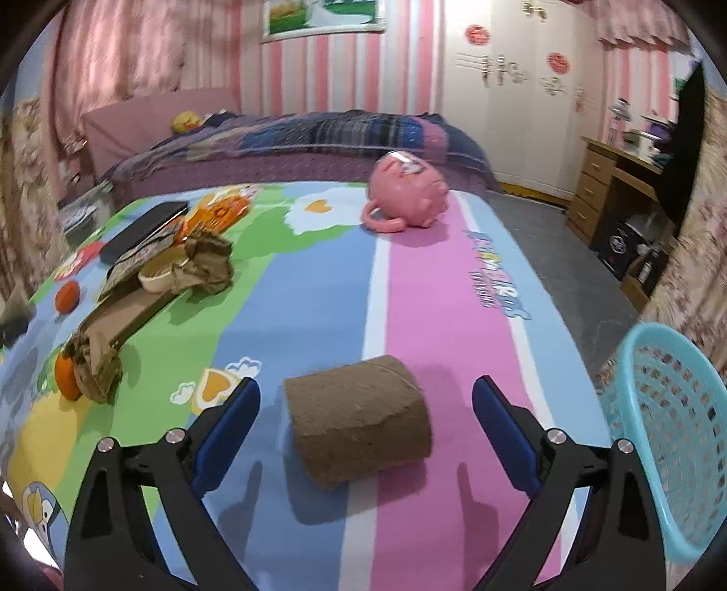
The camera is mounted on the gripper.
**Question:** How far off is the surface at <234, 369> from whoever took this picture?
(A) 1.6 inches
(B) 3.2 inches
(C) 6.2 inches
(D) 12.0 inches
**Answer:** C

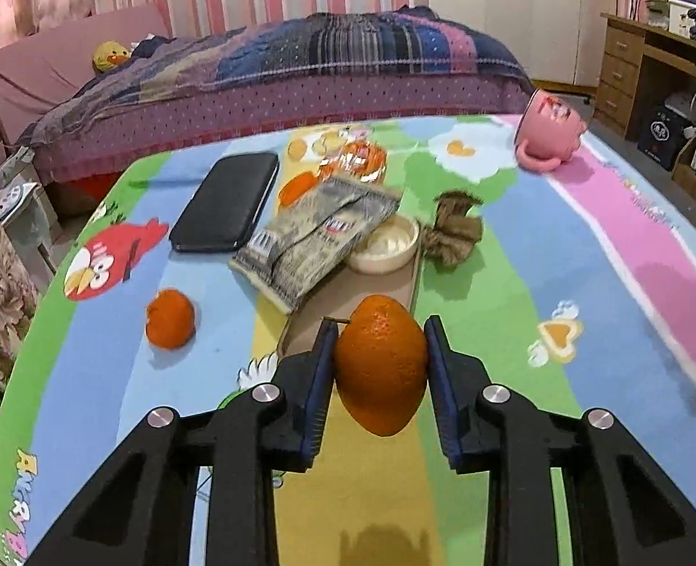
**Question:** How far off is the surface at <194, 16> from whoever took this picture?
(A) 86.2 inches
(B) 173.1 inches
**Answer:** A

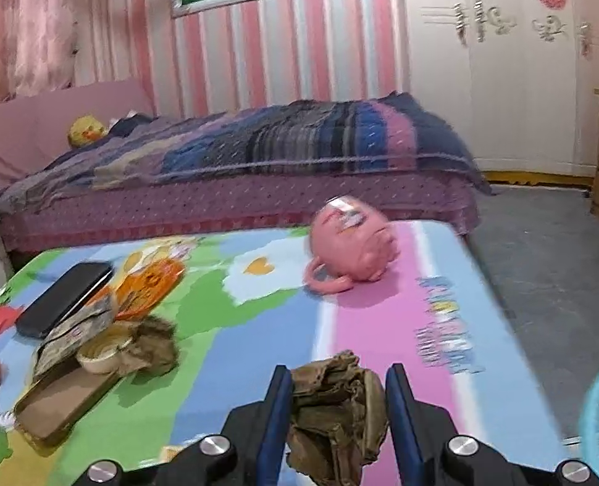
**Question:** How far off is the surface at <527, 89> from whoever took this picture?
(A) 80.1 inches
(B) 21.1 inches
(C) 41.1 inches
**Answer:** A

